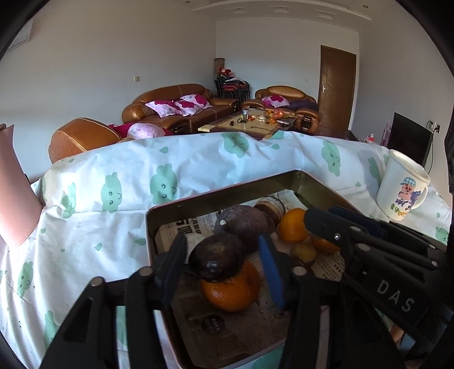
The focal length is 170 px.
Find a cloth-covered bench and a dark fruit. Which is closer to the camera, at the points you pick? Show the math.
Cloth-covered bench: at (113, 204), depth: about 23.0 cm
Dark fruit: at (217, 257), depth: about 9.7 cm
Comparison: 9.7 < 23.0
Closer to the camera: dark fruit
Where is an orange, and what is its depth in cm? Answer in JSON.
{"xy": [230, 292], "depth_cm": 10.7}
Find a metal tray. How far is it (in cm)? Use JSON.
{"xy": [199, 199], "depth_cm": 17.8}
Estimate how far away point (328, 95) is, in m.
3.020
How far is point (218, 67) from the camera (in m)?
3.571
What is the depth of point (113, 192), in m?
0.234
